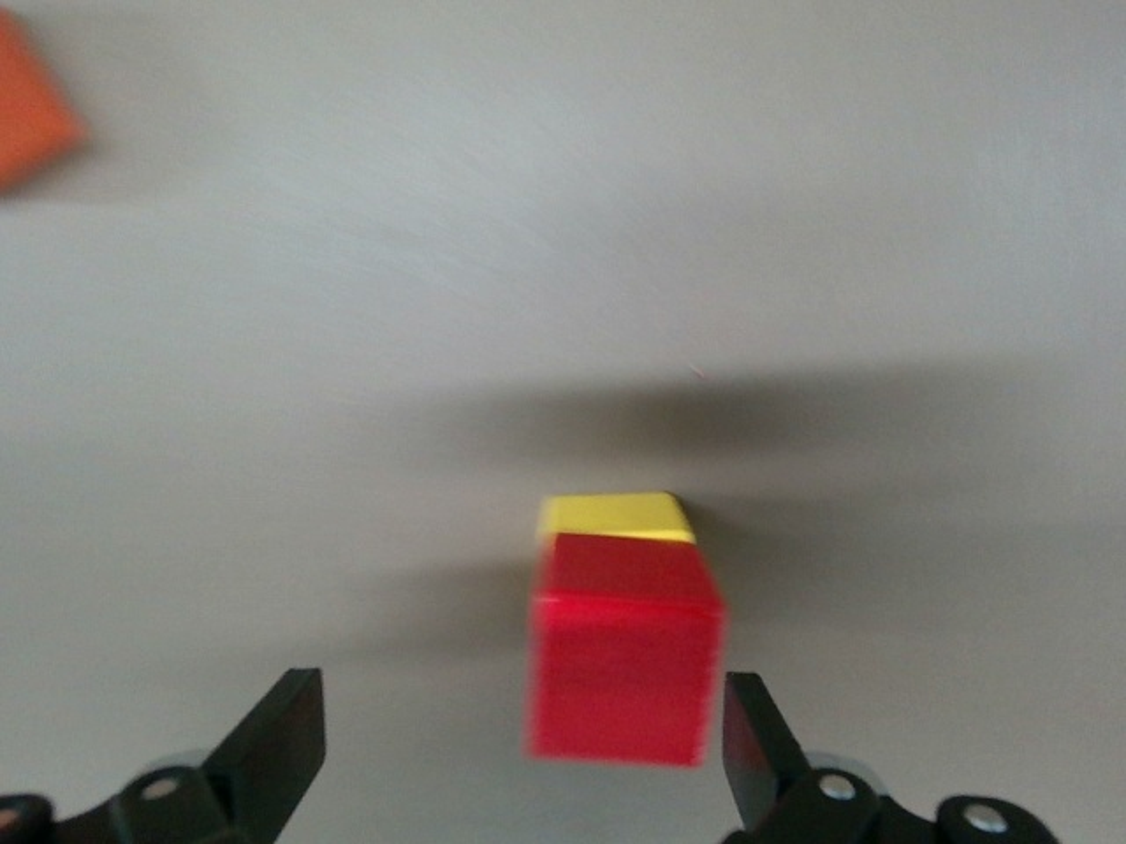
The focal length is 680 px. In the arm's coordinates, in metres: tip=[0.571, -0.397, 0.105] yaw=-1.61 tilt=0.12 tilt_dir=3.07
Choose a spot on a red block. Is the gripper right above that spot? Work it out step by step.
Red block: pixel (627, 611)
Where the gripper would land: (529, 657)
Offset right in the picture ≈ 0.026 m
Offset up in the picture ≈ 0.013 m
Picture right, in the arm's axes = (cos(yaw), sin(yaw)) = (cos(-1.61), sin(-1.61)) = (-0.039, -0.999)
Picture up, in the arm's axes = (-sin(yaw), cos(yaw)) = (0.999, -0.039)
Move = offset right × picture right + offset up × picture up = 0.026 × (-0.039, -0.999) + 0.013 × (0.999, -0.039) = (0.012, -0.026) m
Goal = tip + move = (0.571, -0.397) + (0.012, -0.026) = (0.583, -0.423) m
Length of the move = √(0.012² + (-0.026)²) = 0.029 m
Lined up (within 0.02 m)? 0.029 ≥ 0.02, so no
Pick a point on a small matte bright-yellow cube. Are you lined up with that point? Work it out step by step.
Small matte bright-yellow cube: pixel (627, 514)
Where the gripper would land: (529, 657)
Offset right in the picture ≈ 0.033 m
Offset up in the picture ≈ 0.012 m
Picture right, in the arm's axes = (cos(yaw), sin(yaw)) = (cos(-1.61), sin(-1.61)) = (-0.039, -0.999)
Picture up, in the arm's axes = (-sin(yaw), cos(yaw)) = (0.999, -0.039)
Move = offset right × picture right + offset up × picture up = 0.033 × (-0.039, -0.999) + 0.012 × (0.999, -0.039) = (0.011, -0.033) m
Goal = tip + move = (0.571, -0.397) + (0.011, -0.033) = (0.582, -0.430) m
Length of the move = √(0.011² + (-0.033)²) = 0.035 m
Lined up (within 0.02 m)? 0.035 ≥ 0.02, so no
